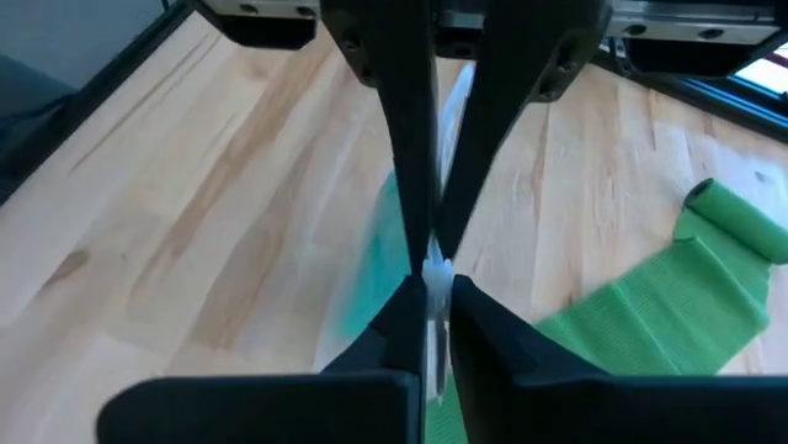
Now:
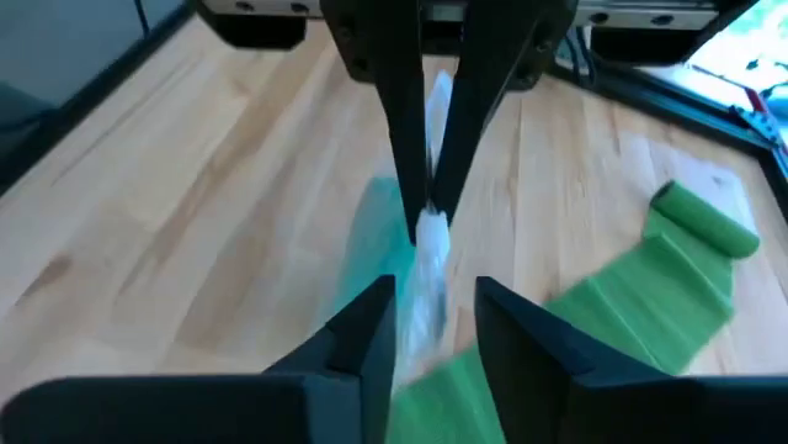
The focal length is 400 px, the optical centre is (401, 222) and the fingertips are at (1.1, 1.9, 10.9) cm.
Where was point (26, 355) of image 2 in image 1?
[44, 351]
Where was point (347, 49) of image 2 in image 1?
[353, 59]
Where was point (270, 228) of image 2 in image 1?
[286, 220]
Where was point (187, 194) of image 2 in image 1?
[204, 184]
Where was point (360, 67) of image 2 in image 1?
[367, 76]
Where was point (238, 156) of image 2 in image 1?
[255, 143]
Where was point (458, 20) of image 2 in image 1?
[478, 27]
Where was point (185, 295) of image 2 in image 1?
[200, 290]
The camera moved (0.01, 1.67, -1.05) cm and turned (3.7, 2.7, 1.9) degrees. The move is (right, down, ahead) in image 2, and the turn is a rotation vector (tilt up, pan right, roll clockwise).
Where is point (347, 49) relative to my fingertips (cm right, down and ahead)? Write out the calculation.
Match in image 1: (353, 59)
Lens distortion: small
Corrected for the turn = (353, 59) rotated by (-3.7, -2.7, -1.9) degrees = (330, 89)
Parallax in y = 89 - 49 = 40 px
Pixels from centre = 89 - 222 = -133 px
Depth = (focal length * move down - pixels from centre * move ahead) / parallax = (400 * 1.67 - (-133) * (-1.05)) / 40 = (668 - 139.65) / 40 = 528.35 / 40 = 13.2 cm
Right of the camera = (x - centre x) * depth / focal length = (347 - 401) * 13.2 / 400 = -1.8 cm
Down from the camera = (y - centre y) * depth / focal length = (49 - 222) * 13.2 / 400 = -5.7 cm
From the fingertips = (right, down, depth) - fingertips = (-1.8, -5.7, 13.2) - (1.1, 1.9, 10.9) = (-2.9, -7.6, 2.3) cm
Between the fingers? no
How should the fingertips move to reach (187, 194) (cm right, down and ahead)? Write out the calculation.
Match in image 1: (204, 184)
Lens distortion: small
Corrected for the turn = (204, 184) rotated by (-3.7, -2.7, -1.9) degrees = (180, 216)
Parallax in y = 216 - 194 = 22 px
Pixels from centre = 216 - 222 = -6 px
Depth = (focal length * move down - pixels from centre * move ahead) / parallax = (400 * 1.67 - (-6) * (-1.05)) / 22 = (668 - 6.3) / 22 = 661.7 / 22 = 30.1 cm
Right of the camera = (x - centre x) * depth / focal length = (187 - 401) * 30.1 / 400 = -16.1 cm
Down from the camera = (y - centre y) * depth / focal length = (194 - 222) * 30.1 / 400 = -2.1 cm
From the fingertips = (right, down, depth) - fingertips = (-16.1, -2.1, 30.1) - (1.1, 1.9, 10.9) = (-17.2, -4.0, 19.2) cm
Between the fingers? no
